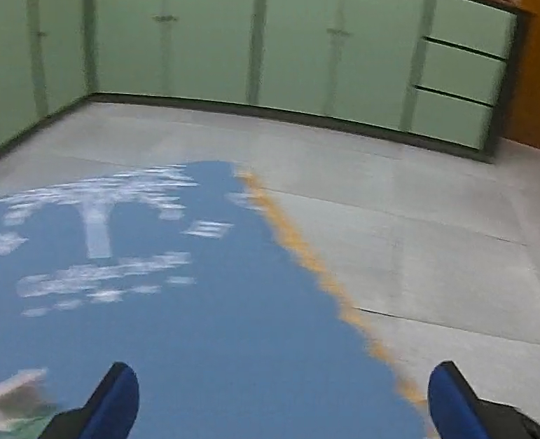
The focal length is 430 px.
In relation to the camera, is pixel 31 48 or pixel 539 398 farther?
pixel 31 48

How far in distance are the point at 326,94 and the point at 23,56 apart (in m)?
1.393

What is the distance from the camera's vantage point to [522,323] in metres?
1.001

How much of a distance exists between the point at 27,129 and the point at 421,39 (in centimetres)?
180.9

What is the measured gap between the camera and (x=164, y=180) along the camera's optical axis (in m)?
0.435

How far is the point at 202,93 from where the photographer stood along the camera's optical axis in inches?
81.50

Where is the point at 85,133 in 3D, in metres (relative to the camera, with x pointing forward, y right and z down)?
(1.852, -0.854, -0.411)

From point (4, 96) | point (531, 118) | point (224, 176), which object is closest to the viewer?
point (224, 176)

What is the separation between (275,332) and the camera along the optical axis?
0.283m

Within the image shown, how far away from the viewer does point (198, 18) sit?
1865mm

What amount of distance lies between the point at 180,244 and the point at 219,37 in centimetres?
178.6

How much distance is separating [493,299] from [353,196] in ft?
2.020

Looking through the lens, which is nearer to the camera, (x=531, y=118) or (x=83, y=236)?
(x=83, y=236)

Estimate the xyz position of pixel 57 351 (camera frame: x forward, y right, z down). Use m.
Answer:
(0.248, -0.140, 0.083)

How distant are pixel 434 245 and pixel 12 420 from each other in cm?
129.1

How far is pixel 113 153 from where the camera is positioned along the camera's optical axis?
1.681 m

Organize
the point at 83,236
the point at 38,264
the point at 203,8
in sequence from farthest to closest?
1. the point at 203,8
2. the point at 83,236
3. the point at 38,264

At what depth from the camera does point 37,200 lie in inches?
15.32

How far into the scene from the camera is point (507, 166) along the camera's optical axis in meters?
1.924

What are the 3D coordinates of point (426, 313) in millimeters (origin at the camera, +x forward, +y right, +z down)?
(1023, 398, 234)

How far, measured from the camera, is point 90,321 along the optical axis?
0.895 ft

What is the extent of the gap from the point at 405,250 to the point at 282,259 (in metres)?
0.979

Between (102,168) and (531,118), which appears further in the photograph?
(531,118)
